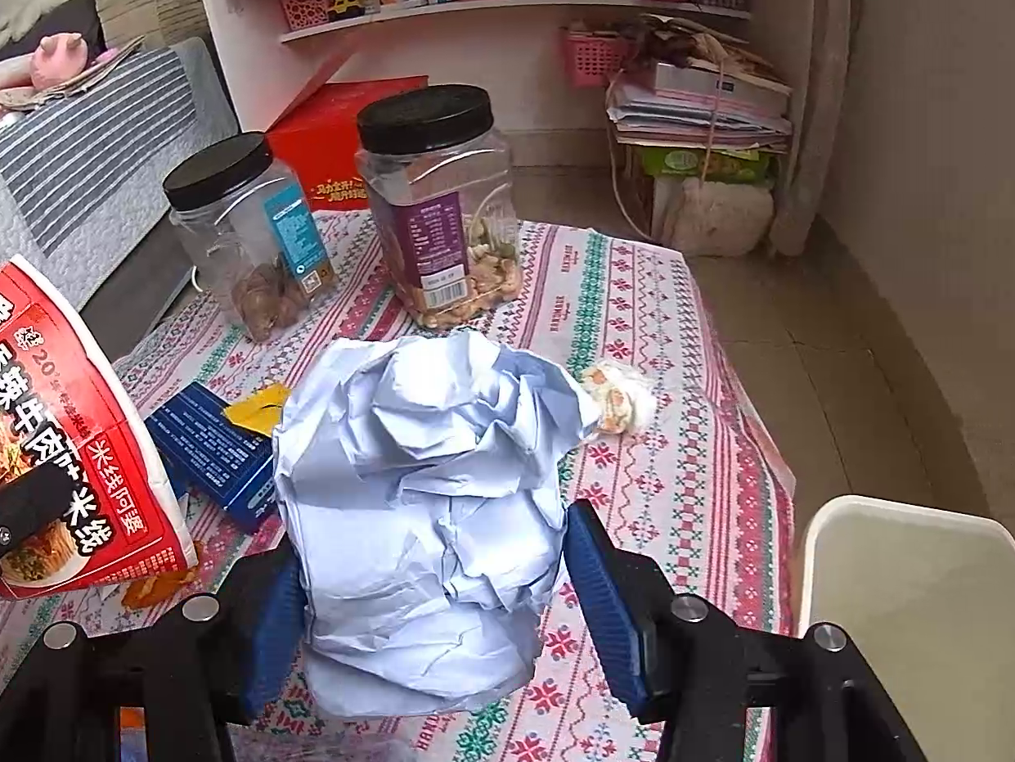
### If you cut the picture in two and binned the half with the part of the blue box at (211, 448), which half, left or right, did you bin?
Left

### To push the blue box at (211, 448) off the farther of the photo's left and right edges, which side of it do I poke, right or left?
Left

